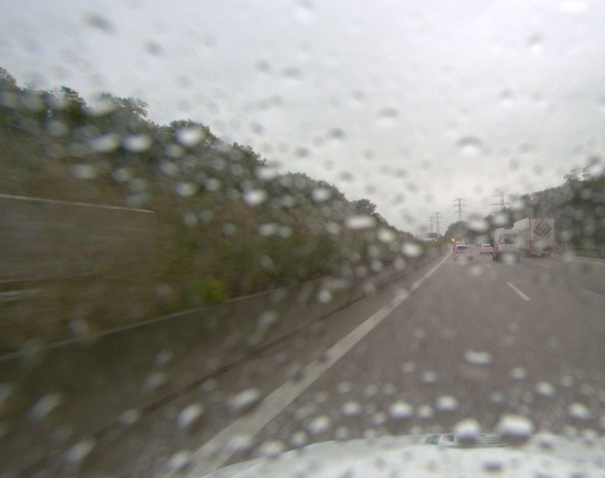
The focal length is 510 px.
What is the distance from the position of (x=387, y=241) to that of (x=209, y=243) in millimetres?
11398

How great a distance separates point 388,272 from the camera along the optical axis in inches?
808

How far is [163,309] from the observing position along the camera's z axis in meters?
6.96

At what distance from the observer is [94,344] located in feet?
17.1

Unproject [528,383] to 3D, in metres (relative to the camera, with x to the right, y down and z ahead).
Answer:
(2.41, 1.55, 5.04)

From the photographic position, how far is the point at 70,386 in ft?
15.7

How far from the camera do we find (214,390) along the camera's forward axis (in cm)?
619

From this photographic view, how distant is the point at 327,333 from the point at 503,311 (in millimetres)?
3986

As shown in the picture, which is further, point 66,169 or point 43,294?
point 66,169

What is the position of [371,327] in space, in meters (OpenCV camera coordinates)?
(1.36, 1.66, 9.77)

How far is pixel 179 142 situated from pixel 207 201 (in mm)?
76845

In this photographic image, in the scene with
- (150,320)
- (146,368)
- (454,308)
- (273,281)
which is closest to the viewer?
(146,368)

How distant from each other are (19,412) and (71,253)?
1687 mm

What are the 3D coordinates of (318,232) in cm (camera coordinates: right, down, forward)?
(54, -17, 1345)

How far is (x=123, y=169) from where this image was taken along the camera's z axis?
703cm

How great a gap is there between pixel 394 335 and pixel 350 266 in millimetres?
8574

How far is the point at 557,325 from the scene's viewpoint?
8.37m

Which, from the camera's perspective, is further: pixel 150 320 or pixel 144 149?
pixel 144 149

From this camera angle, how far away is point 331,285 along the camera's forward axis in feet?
40.9

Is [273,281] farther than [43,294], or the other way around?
[273,281]

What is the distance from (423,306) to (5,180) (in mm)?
9232

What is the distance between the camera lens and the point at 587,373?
5.12 meters

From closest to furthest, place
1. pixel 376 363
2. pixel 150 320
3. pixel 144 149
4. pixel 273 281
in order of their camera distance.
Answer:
pixel 150 320, pixel 376 363, pixel 273 281, pixel 144 149
